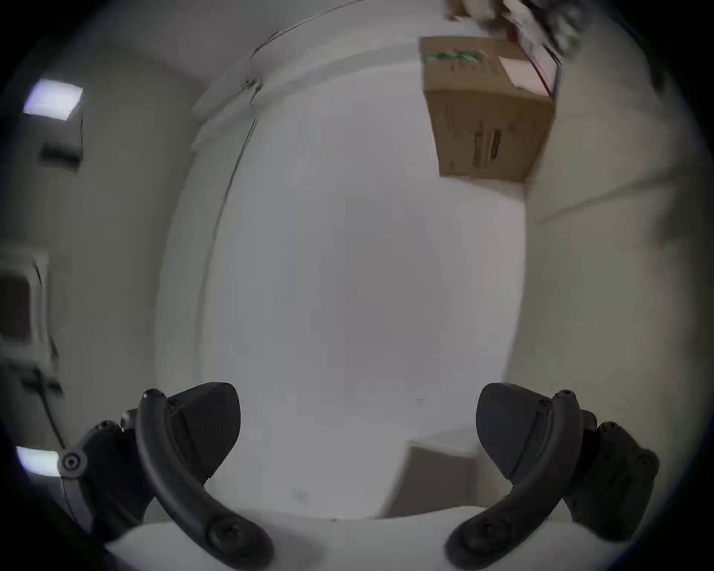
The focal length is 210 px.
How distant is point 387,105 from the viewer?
1.18 meters

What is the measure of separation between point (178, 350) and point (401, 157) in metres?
2.80

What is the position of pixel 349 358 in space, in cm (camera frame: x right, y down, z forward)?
(-4.9, 41.6, 118.1)

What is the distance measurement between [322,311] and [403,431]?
0.86m

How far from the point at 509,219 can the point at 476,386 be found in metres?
0.88

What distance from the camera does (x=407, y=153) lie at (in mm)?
1127

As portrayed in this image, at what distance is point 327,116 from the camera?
4.551ft

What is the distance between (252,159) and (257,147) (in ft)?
0.52

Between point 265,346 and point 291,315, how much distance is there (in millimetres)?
364

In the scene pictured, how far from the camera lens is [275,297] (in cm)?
143.9

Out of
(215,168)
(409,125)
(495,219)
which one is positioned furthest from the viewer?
(215,168)

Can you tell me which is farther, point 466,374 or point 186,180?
point 186,180

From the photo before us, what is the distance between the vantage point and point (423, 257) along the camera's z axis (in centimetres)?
106.7

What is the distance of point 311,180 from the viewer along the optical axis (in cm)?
139.5

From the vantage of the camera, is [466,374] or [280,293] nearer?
[466,374]

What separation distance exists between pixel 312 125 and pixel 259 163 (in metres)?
0.63

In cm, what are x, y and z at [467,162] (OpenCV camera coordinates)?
(55.5, -62.7, 85.3)

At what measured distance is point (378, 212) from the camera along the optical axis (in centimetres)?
118.3

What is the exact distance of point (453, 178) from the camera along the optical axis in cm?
102.0

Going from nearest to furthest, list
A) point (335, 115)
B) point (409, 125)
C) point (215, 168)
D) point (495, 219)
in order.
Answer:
point (495, 219), point (409, 125), point (335, 115), point (215, 168)

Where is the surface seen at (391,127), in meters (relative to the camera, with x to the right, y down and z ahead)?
(0.230, -1.091, 1.171)

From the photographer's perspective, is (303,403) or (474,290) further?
(303,403)

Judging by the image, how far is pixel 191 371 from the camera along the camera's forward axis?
1852 millimetres
